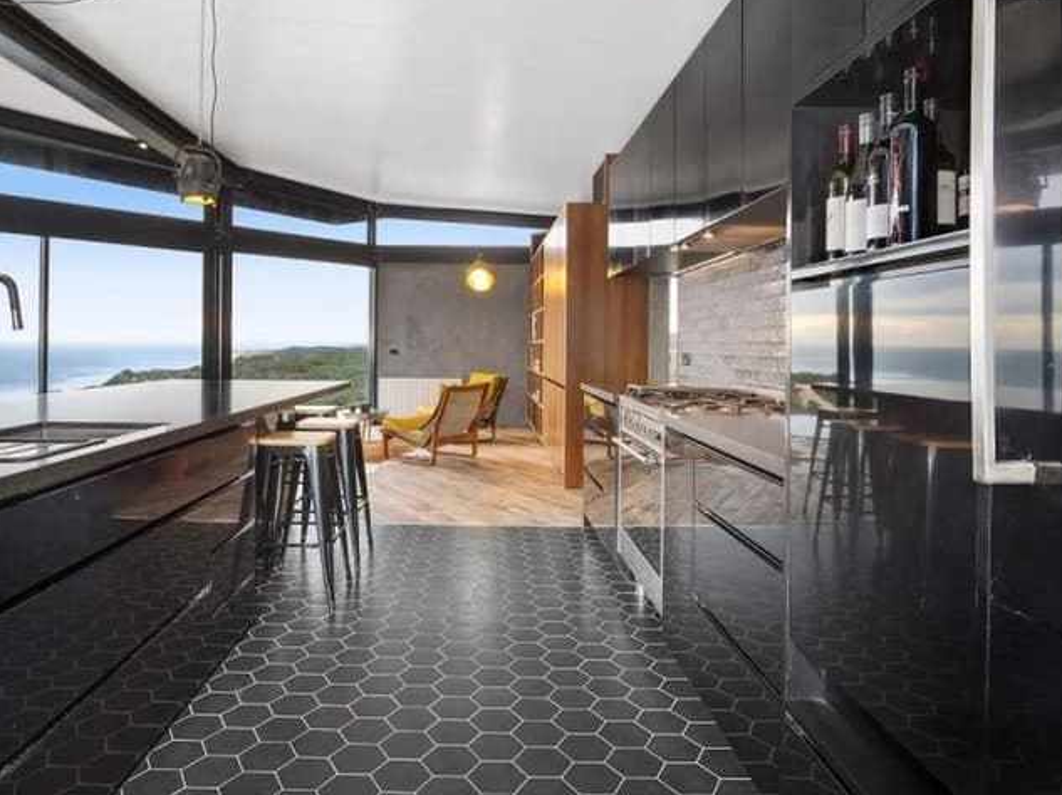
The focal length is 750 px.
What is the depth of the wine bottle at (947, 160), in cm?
127.9
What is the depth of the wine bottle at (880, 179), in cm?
140.2
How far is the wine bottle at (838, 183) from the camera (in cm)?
158.4
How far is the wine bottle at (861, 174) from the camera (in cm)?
145.8
